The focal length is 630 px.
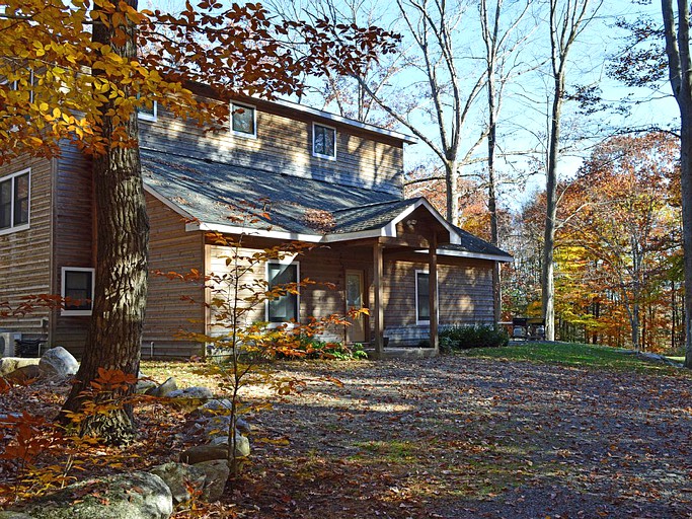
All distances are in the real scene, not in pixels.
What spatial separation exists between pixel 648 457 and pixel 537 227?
3000 centimetres

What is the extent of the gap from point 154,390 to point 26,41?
487 centimetres

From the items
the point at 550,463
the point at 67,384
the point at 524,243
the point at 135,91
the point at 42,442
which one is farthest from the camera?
the point at 524,243

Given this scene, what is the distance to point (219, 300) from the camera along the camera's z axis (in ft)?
17.6

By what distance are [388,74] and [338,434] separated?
27920 mm

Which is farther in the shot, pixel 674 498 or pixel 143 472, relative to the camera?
pixel 674 498

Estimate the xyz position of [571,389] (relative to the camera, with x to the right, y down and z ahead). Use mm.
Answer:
(4081, 2352, 11305)

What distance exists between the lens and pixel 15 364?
10.3m

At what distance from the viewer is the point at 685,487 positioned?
18.8 feet

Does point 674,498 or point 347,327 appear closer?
point 674,498

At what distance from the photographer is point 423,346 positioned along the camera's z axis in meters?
17.6

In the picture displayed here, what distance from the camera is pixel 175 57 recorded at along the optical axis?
7113 mm

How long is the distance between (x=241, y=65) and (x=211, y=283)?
22.8 ft

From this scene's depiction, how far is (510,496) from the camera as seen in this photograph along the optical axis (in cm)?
536

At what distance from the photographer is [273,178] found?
1895 cm

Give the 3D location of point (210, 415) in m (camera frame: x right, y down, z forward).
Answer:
(-1.51, 1.73, 6.96)

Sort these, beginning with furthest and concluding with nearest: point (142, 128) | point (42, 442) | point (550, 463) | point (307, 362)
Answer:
point (142, 128) → point (307, 362) → point (550, 463) → point (42, 442)

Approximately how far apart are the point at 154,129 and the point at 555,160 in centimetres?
1722

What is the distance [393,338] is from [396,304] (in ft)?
3.28

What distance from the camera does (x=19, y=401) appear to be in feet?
25.9

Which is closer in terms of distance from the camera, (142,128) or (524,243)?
(142,128)

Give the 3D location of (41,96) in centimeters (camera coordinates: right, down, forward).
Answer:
(-269, -143, 552)

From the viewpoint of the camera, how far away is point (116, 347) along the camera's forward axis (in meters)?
5.96
